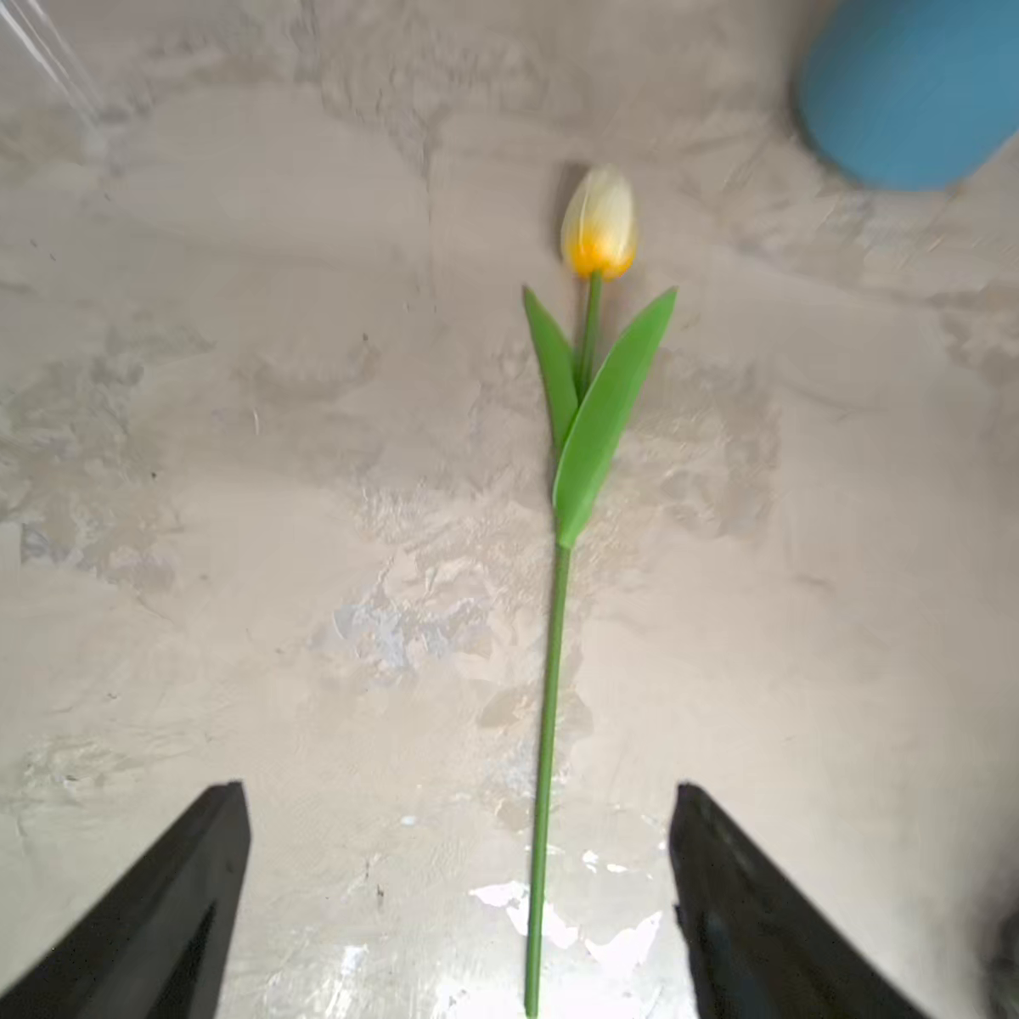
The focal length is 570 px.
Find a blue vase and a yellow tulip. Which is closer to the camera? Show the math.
Blue vase: pixel (927, 79), depth ≈ 23.3 cm
Yellow tulip: pixel (599, 224), depth ≈ 26.0 cm
Comparison: 23.3 < 26.0
Closer to the camera: blue vase
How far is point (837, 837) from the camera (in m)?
0.233
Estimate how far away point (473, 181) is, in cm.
29.1
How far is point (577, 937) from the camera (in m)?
0.228
